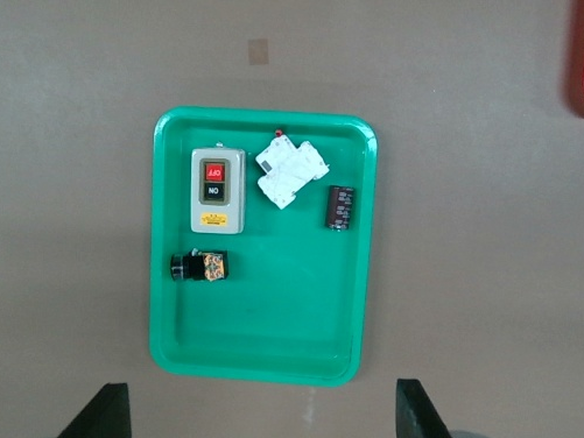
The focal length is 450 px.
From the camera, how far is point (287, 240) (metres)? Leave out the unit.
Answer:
0.569
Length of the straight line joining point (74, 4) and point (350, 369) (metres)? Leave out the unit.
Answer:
0.563
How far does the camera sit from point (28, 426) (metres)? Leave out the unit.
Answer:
0.625
